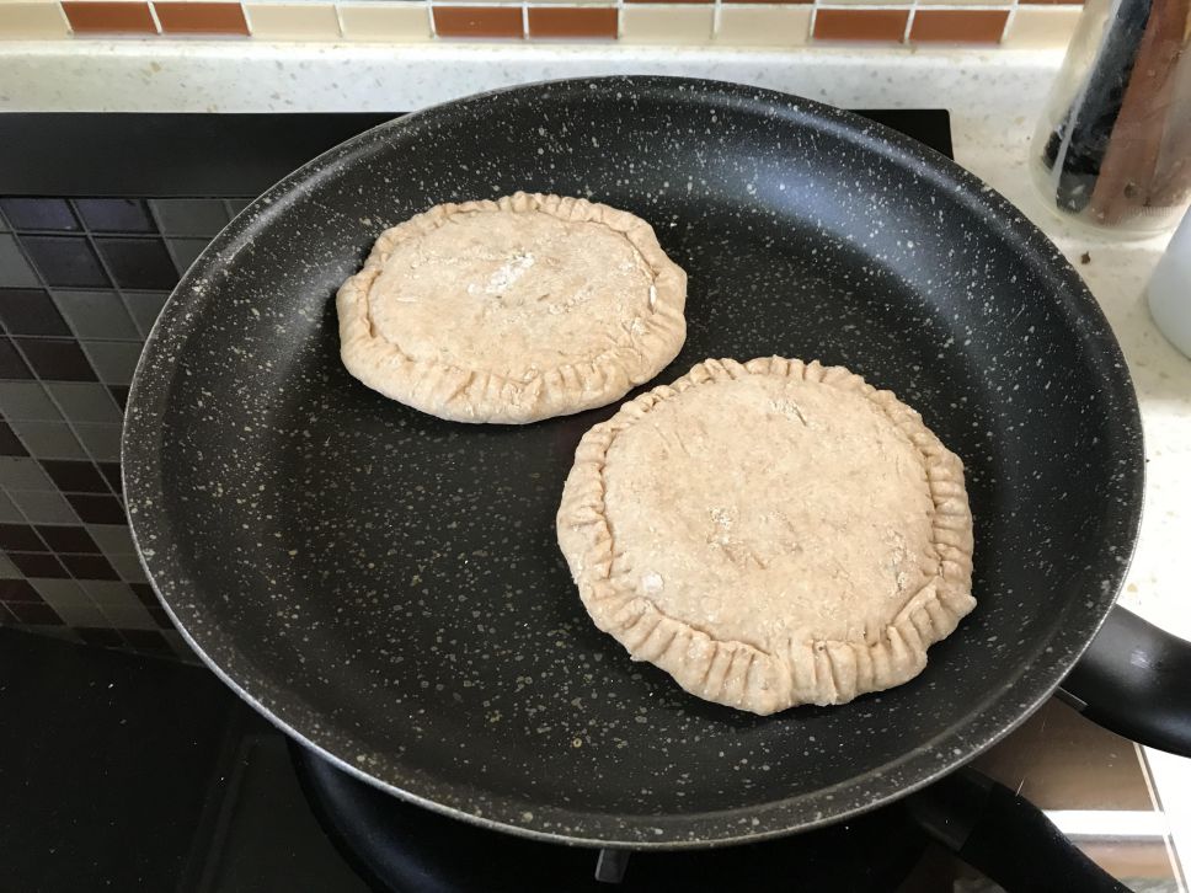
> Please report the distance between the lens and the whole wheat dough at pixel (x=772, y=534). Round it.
Approximately 47 centimetres.
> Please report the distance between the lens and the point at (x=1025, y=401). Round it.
Approximately 51 centimetres.
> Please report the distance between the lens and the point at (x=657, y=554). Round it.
Approximately 47 centimetres.
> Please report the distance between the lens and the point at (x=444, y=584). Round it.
Approximately 48 centimetres.
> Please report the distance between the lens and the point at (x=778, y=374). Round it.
Approximately 51 centimetres.
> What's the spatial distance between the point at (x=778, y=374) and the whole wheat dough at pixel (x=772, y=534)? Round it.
About 7 centimetres.
